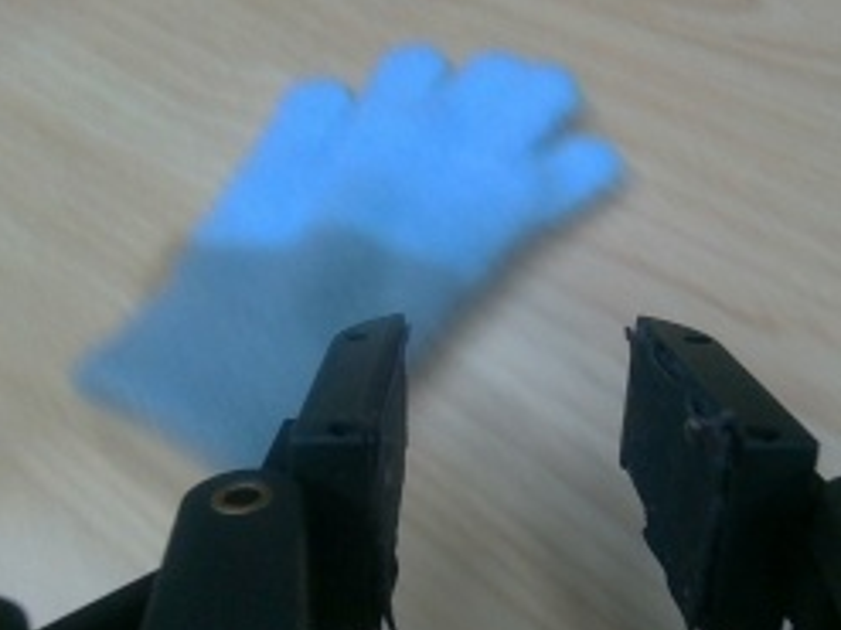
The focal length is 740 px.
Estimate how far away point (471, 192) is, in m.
0.173
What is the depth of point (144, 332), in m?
0.160
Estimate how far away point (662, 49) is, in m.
0.204
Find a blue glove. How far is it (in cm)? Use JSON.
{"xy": [403, 182], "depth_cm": 17.4}
